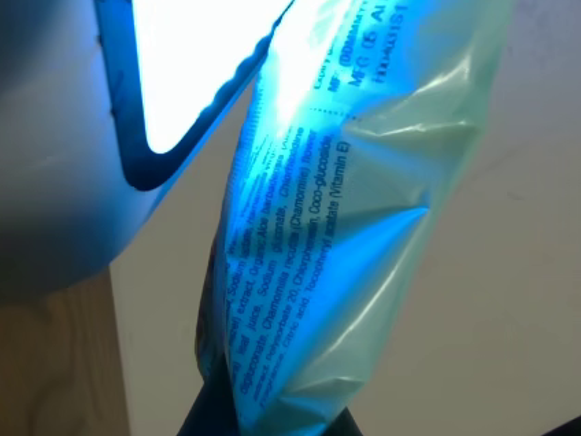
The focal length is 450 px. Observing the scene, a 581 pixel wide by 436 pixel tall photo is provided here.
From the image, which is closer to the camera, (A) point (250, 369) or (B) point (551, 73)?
(A) point (250, 369)

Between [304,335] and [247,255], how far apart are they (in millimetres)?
15

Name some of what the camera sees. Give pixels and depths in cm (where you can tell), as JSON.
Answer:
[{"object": "green packet", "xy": [348, 214], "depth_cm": 6.8}, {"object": "lit scanner", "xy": [199, 63]}]

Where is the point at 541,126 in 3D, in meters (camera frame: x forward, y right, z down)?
(0.187, 0.102, -0.037)

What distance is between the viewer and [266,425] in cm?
6.7

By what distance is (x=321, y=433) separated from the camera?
0.209 feet

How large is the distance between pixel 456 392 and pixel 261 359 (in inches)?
13.11

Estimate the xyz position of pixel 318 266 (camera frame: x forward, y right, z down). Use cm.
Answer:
(6.8, 0.4, 0.7)

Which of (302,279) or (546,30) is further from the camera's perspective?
(546,30)

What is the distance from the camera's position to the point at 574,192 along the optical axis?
0.207 m

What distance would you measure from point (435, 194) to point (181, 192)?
18.6 centimetres

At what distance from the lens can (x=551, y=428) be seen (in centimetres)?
37.4

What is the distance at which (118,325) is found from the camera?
1.172 feet

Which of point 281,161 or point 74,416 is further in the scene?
point 74,416

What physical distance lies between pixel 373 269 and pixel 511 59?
0.137 meters

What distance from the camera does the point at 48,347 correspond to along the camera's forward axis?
22.4cm

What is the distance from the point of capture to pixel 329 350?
0.068 metres

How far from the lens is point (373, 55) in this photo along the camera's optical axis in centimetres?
6.9
